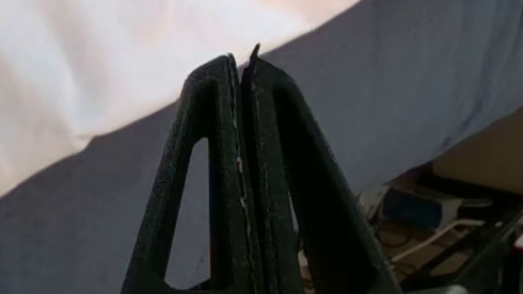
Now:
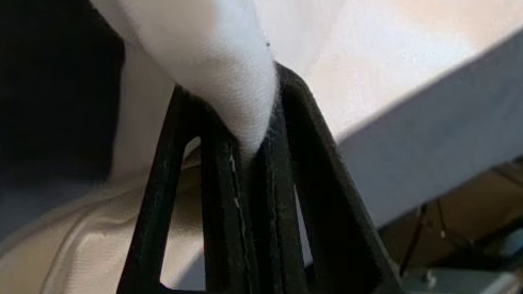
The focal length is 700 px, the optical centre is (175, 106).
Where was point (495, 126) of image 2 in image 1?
[368, 110]
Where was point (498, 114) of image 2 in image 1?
[367, 100]
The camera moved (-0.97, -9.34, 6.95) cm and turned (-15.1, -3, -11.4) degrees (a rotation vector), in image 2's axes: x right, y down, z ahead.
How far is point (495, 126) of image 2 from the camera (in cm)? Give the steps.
Match in image 1: (368, 110)
Lens distortion: small
With the camera's turn undone = (368, 110) rotated by (15.1, 3, 11.4) degrees = (428, -34)
Parallax in y = -34 - 126 = -160 px
Pixels from centre = -34 - 106 = -140 px
Depth = (focal length · move down - pixels from centre · move ahead) / parallax = (700 · (-9.34) - (-140) · 6.95) / (-160) = (-6538 - (-973)) / (-160) = -5565 / (-160) = 34.8 cm
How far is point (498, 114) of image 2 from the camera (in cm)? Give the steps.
Match in image 1: (367, 100)
Lens distortion: small
With the camera's turn undone = (367, 100) rotated by (15.1, 3, 11.4) degrees = (430, -45)
Parallax in y = -45 - 114 = -159 px
Pixels from centre = -45 - 106 = -151 px
Depth = (focal length · move down - pixels from centre · move ahead) / parallax = (700 · (-9.34) - (-151) · 6.95) / (-159) = (-6538 - (-1049.45)) / (-159) = -5488.55 / (-159) = 34.5 cm
